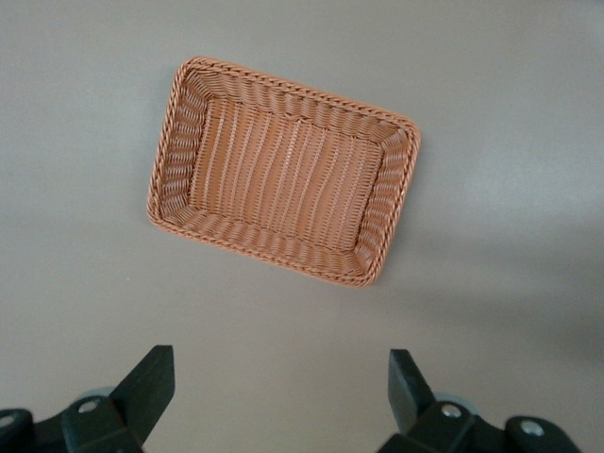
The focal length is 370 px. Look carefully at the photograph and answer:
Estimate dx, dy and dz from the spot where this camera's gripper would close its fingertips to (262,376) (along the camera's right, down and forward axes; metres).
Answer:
(-0.060, 0.179, 0.441)

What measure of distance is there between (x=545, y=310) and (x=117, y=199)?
69.9 centimetres

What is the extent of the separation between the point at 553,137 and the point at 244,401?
639 millimetres

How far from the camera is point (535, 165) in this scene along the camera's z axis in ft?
1.784

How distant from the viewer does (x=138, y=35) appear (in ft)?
1.776

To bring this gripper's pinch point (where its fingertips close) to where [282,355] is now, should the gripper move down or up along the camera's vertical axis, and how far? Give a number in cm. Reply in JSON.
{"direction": "down", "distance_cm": 14.2}

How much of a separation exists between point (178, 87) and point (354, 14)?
272 millimetres

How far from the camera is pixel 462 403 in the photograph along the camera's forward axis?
598mm

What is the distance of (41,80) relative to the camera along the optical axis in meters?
0.555

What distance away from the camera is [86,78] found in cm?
55.2

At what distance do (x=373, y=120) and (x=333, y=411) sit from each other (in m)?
0.467

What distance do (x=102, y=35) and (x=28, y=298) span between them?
43.9 cm

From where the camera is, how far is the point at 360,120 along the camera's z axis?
0.505 m

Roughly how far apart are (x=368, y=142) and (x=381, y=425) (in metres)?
0.462

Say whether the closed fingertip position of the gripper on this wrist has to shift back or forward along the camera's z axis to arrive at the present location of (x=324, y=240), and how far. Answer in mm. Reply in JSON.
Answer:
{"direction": "forward", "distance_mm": 405}

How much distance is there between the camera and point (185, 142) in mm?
537

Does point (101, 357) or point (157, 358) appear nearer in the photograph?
point (157, 358)

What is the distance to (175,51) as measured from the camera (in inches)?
21.35

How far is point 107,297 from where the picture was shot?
597 millimetres

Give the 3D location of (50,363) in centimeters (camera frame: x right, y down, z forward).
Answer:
(-43.3, 22.7, 61.6)

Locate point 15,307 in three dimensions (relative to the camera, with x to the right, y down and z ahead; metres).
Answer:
(-0.483, 0.128, 0.605)

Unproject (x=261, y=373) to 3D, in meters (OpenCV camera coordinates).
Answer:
(-0.071, 0.236, 0.605)

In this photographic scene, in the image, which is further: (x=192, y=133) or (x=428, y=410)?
(x=192, y=133)

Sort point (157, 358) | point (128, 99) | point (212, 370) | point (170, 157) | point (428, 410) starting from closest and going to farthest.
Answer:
1. point (428, 410)
2. point (157, 358)
3. point (170, 157)
4. point (128, 99)
5. point (212, 370)

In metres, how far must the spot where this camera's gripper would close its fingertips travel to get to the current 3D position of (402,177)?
0.386

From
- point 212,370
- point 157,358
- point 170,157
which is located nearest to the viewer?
point 157,358

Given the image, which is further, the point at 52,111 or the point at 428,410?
the point at 52,111
